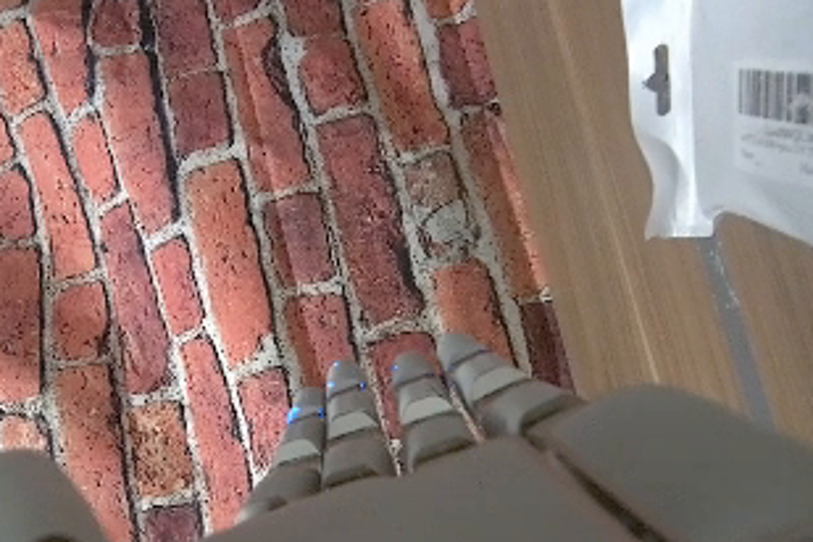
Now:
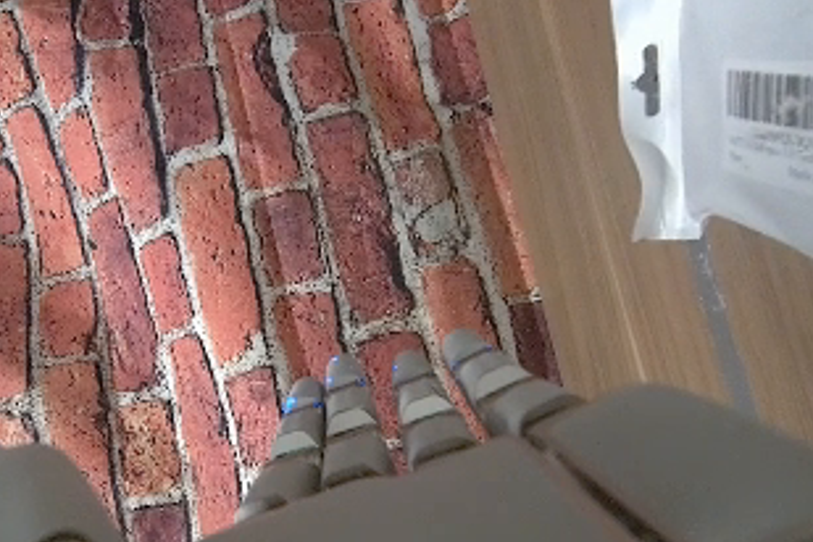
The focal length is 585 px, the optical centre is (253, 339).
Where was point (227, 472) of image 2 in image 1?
[238, 472]
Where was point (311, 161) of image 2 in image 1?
[322, 164]
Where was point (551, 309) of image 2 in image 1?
[561, 308]
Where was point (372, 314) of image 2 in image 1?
[383, 314]
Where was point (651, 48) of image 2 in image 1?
[661, 48]
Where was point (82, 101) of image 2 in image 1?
[93, 106]
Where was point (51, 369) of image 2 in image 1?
[64, 372]
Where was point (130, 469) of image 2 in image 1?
[143, 470]
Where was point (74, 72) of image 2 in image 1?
[86, 77]
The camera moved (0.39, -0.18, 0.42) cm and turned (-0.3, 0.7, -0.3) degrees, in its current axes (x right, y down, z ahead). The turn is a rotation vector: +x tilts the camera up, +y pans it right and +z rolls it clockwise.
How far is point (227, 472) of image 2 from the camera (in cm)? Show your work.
Match in image 1: (238, 472)
Lens distortion: small, but non-square pixels can throw off triangulation
Depth by eye ≈ 56.1 cm
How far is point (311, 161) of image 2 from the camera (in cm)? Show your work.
Match in image 1: (322, 164)
Lens distortion: small, but non-square pixels can throw off triangulation
Depth by eye ≈ 57.0 cm
